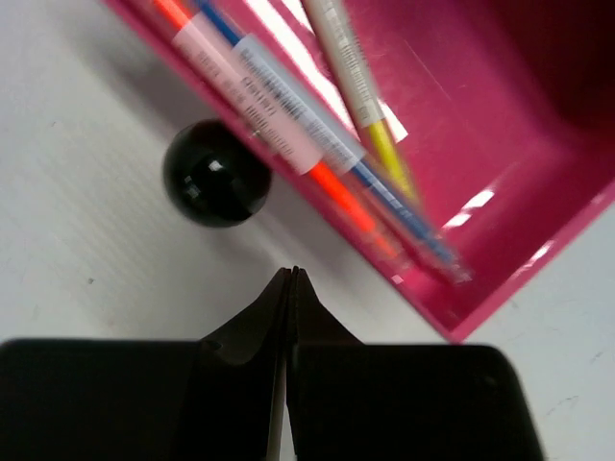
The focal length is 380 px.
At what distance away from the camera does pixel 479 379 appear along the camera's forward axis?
0.104 ft

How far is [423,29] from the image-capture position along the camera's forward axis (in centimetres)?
17.8

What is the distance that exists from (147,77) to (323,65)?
83 millimetres

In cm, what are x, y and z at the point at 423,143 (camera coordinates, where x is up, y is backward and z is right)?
(4.6, -18.6, 5.7)

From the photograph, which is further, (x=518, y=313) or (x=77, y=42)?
(x=518, y=313)

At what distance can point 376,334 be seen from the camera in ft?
0.69

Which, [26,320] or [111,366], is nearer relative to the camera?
[111,366]

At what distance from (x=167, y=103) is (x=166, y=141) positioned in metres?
0.02

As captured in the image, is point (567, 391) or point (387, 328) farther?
point (567, 391)

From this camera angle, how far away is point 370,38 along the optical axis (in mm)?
178

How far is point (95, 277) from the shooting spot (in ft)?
0.59

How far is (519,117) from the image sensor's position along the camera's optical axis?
18.4 centimetres

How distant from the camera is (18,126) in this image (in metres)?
0.17

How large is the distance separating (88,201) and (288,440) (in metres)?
0.15

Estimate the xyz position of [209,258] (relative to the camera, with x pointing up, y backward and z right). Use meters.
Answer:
(-0.011, -0.189, -0.049)

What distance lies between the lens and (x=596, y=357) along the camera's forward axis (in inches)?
9.46

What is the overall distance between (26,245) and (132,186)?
55mm
